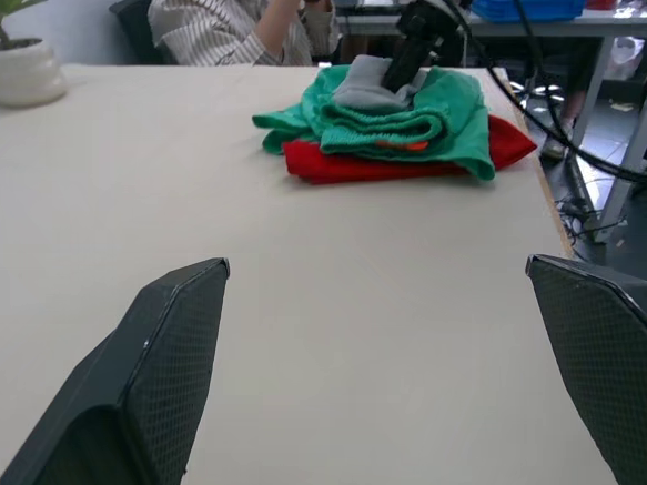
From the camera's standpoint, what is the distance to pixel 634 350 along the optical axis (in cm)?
6.6

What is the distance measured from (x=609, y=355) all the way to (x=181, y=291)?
73 mm

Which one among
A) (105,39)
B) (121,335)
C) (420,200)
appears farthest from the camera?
(105,39)

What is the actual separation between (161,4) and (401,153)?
0.757 metres

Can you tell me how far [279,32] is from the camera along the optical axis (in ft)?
2.802

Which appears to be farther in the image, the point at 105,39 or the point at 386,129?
the point at 105,39

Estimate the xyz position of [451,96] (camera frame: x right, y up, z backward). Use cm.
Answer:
(12.7, 14.6, -42.9)

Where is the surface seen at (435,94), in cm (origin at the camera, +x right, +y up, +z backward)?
(11.4, 15.0, -43.8)

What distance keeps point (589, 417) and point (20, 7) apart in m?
0.792

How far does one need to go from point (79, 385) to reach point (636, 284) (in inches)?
3.41

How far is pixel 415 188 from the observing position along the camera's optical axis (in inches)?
14.74

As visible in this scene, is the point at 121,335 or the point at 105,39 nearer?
the point at 121,335

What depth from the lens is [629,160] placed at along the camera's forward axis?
1.251 meters

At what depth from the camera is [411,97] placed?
1.477ft

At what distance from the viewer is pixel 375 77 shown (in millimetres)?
449

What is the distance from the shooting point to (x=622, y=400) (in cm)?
6.9

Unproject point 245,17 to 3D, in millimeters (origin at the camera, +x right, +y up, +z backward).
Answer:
(-172, 500, -951)

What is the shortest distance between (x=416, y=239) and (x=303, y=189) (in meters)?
0.119

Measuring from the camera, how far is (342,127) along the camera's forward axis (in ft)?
1.371

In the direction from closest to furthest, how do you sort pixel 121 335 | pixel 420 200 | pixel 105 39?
pixel 121 335 → pixel 420 200 → pixel 105 39

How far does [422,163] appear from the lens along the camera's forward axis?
38.9 centimetres

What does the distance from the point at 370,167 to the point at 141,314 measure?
335 millimetres

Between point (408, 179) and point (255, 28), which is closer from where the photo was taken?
point (408, 179)
